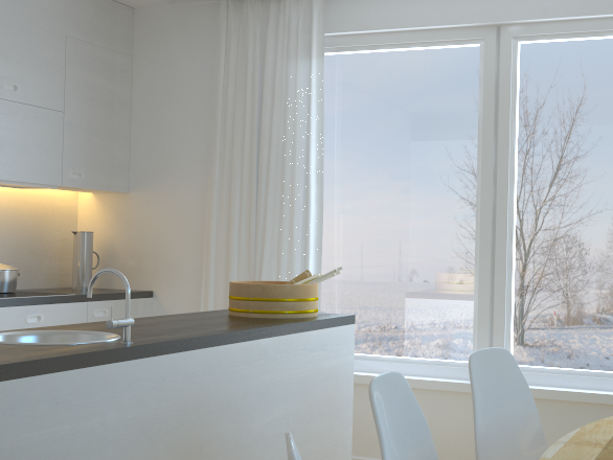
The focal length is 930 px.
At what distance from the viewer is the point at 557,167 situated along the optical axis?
15.7 feet

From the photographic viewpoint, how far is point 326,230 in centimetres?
537

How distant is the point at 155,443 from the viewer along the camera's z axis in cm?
276

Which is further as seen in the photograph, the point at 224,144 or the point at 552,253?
the point at 224,144

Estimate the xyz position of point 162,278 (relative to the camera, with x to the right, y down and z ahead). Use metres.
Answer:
(-0.87, 0.30, 5.75)

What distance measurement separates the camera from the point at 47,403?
2358 mm

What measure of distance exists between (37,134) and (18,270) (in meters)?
0.75

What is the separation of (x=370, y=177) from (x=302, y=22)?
0.96 m

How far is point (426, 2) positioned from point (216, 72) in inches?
52.3

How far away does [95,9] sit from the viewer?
5586 millimetres

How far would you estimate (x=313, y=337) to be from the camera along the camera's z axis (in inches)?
145

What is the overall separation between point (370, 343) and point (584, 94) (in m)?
1.80

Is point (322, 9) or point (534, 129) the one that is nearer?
point (534, 129)

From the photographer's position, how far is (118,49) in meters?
5.78

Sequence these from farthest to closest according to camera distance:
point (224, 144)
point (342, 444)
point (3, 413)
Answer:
point (224, 144) → point (342, 444) → point (3, 413)

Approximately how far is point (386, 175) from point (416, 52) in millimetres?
704

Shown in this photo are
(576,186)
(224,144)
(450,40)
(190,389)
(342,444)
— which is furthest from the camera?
(224,144)

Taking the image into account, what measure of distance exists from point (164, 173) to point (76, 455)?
3452 mm

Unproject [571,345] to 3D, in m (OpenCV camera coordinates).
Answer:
(1.38, 0.60, 4.72)

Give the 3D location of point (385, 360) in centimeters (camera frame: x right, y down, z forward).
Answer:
(44, 73, 517)

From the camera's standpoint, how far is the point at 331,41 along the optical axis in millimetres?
5358

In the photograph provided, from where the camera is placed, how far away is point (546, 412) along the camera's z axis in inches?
184

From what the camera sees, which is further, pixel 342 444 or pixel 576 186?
pixel 576 186
